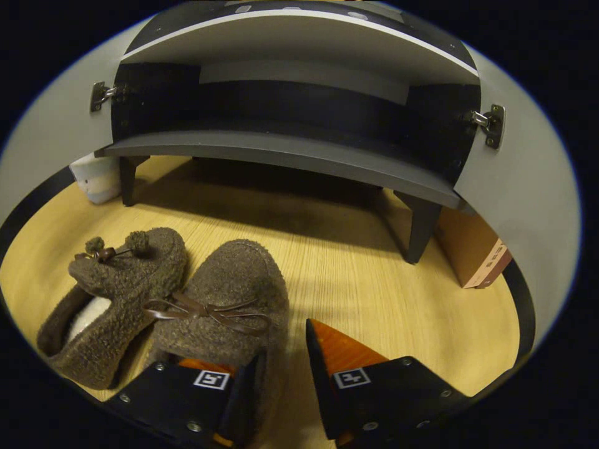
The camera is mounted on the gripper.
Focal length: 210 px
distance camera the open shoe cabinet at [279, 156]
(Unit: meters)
0.194 m
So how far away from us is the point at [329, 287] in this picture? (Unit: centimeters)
20.6 cm
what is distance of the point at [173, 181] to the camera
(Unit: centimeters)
33.0 cm
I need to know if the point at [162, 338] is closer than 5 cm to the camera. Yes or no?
no
